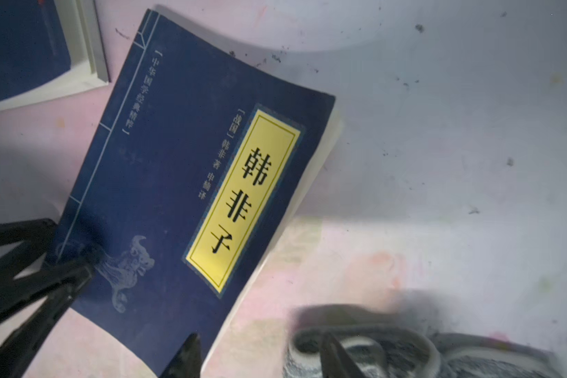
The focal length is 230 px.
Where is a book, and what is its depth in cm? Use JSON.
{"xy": [213, 138], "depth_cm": 14.4}
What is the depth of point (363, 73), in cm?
13.5
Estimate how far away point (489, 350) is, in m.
0.154
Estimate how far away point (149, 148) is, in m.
0.152
